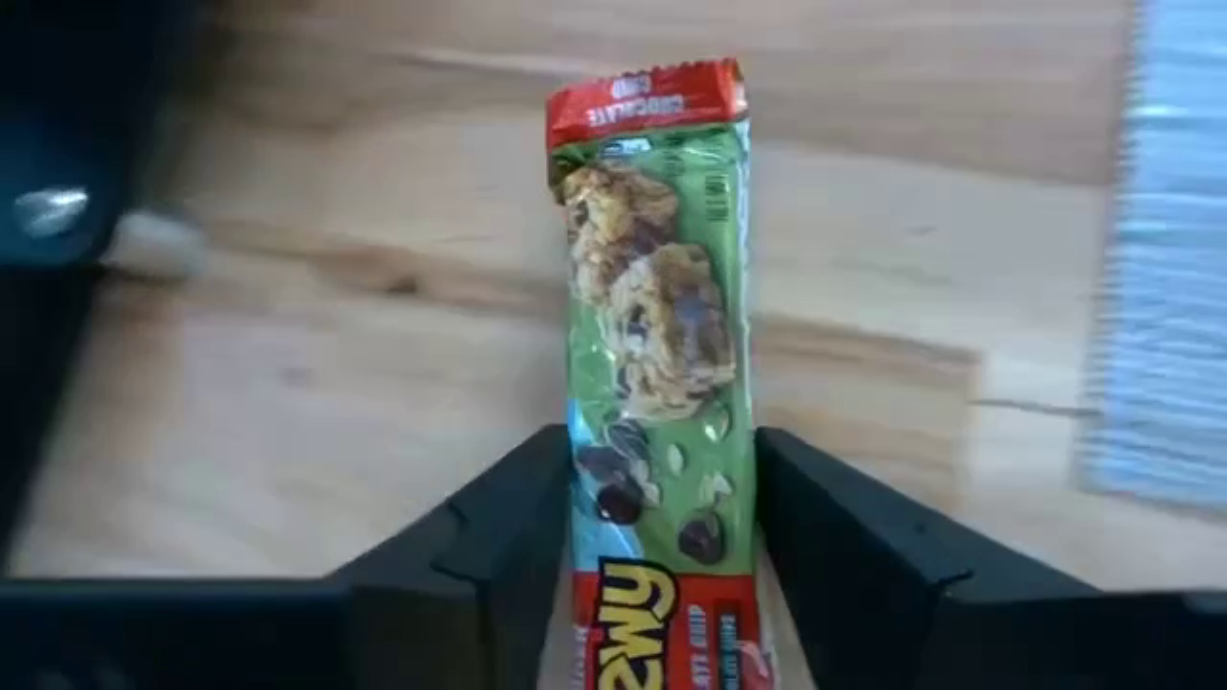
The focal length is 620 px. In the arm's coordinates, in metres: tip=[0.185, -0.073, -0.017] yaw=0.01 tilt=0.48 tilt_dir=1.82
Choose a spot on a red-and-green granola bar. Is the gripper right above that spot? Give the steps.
Red-and-green granola bar: pixel (652, 288)
Where the gripper would land: (675, 460)
Gap right in the image: about -0.002 m
Gap up in the image: about 0.026 m
Image right, in the arm's axes = (cos(yaw), sin(yaw)) = (cos(0.01), sin(0.01)) = (1.000, 0.010)
Image up, in the arm's axes = (-sin(yaw), cos(yaw)) = (-0.010, 1.000)
Move = gap right * image right + gap up * image up = -0.002 * (1.000, 0.010) + 0.026 * (-0.010, 1.000) = (-0.002, 0.026) m
Goal = tip + move = (0.185, -0.073) + (-0.002, 0.026) = (0.183, -0.047) m
Length of the move = sqrt((-0.002)^2 + 0.026^2) = 0.026 m
Lined up (within 0.02 m)? 0.026 >= 0.02, so no
